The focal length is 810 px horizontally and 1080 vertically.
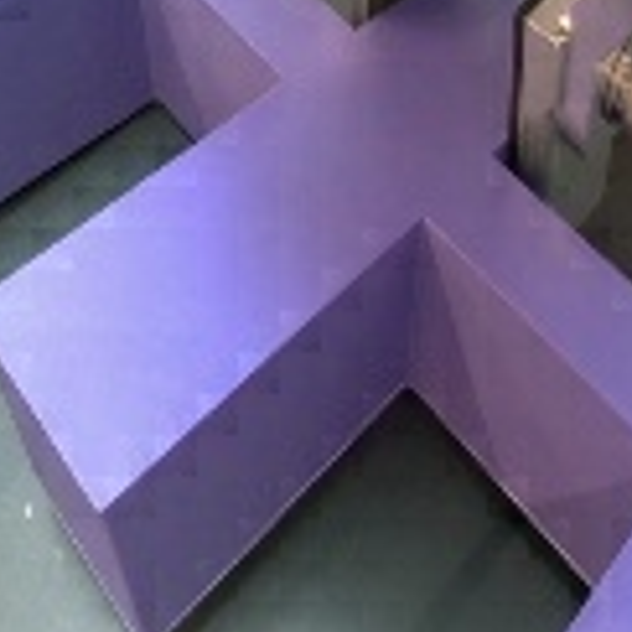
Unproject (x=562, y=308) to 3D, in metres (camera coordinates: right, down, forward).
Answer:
(0.034, -0.001, 0.109)

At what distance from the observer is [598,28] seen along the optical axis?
108 millimetres

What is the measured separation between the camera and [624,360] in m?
0.10

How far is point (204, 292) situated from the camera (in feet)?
0.37

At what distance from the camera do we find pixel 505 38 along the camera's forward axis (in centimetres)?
13.7

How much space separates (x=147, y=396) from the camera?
105 millimetres

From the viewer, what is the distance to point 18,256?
15.9 cm

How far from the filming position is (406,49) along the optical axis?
0.14m

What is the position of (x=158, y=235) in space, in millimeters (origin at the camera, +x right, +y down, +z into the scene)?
(-22, -8, 117)

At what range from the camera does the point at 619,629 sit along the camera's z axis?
88mm

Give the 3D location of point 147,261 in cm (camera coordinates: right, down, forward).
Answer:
(-2.3, -0.6, 11.5)

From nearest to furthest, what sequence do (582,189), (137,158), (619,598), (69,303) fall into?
1. (619,598)
2. (69,303)
3. (582,189)
4. (137,158)

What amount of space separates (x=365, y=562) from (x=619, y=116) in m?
0.07

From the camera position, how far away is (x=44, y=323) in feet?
0.36

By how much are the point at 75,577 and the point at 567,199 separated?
3.56 inches

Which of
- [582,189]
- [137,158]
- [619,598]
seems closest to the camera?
[619,598]

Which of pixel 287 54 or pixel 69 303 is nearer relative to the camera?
pixel 69 303

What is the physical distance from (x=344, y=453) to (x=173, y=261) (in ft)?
0.13

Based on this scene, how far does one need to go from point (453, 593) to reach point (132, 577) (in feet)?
0.16

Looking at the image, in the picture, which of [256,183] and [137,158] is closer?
[256,183]

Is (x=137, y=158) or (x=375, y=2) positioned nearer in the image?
(x=375, y=2)

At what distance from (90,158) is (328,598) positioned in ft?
0.29

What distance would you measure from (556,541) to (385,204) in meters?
0.05
